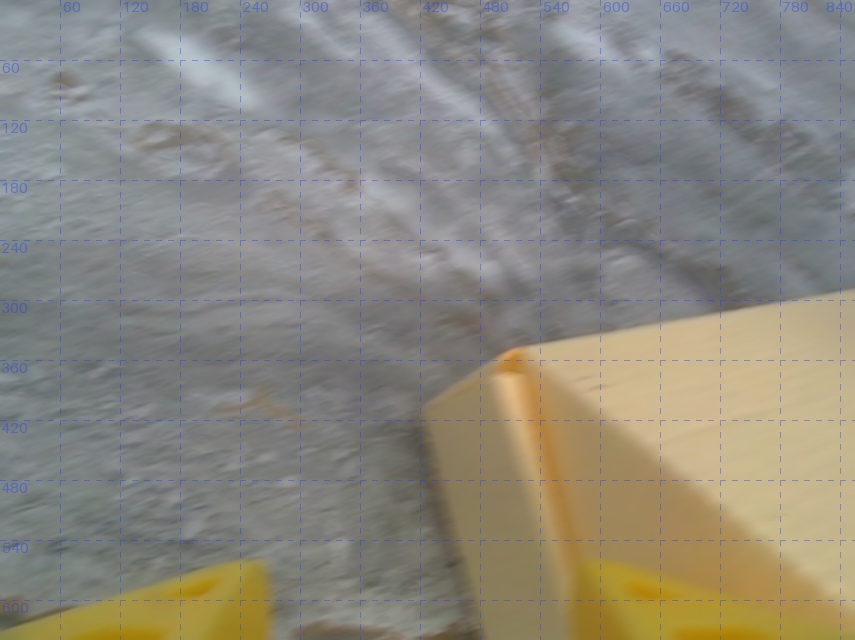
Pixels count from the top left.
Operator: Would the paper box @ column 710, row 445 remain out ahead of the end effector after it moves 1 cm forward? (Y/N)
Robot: Y
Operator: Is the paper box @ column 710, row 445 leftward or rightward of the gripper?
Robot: right
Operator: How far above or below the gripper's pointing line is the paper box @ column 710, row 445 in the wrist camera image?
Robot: up 1.5 cm
